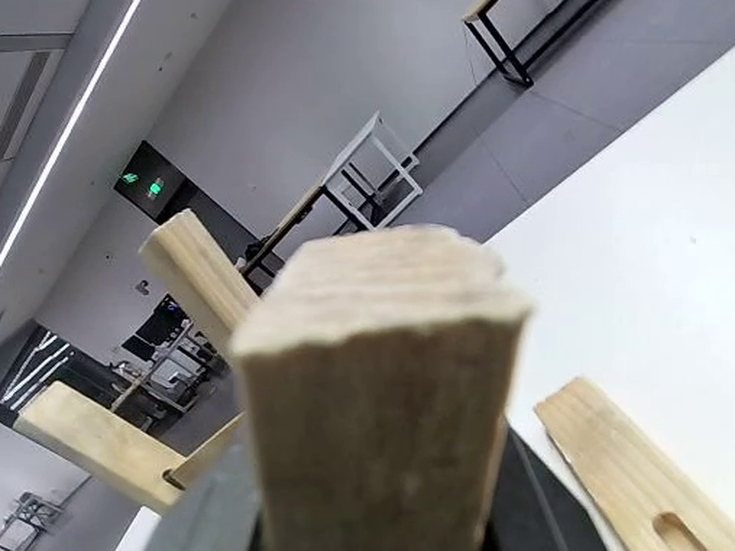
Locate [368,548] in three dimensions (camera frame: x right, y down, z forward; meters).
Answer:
(0.000, 0.034, 0.051)

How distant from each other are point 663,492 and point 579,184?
11.96 inches

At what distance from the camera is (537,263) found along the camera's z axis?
14.74 inches

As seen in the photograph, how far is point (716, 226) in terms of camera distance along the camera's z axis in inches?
10.12

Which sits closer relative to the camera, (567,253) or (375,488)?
(375,488)

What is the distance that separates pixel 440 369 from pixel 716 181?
33.1 centimetres

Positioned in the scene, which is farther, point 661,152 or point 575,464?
point 661,152

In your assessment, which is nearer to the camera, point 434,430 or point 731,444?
point 434,430

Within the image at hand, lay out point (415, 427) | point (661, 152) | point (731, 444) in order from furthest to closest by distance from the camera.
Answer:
point (661, 152), point (731, 444), point (415, 427)

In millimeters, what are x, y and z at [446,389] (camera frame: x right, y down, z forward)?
(8, 12, 45)

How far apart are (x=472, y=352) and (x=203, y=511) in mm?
46

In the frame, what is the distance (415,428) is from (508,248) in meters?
0.41

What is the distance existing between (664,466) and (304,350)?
0.682 feet

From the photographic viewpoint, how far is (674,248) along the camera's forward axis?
0.27 meters

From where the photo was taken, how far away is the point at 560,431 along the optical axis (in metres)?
0.23

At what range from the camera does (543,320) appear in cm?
31.9

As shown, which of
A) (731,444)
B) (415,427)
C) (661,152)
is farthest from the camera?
(661,152)

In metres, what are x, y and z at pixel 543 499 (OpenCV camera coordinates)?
(0.026, 0.033, 0.060)

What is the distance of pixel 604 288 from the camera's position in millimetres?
293

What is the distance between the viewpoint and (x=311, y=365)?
4.5cm

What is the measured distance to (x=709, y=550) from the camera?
0.15 m

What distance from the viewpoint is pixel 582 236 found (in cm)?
35.3
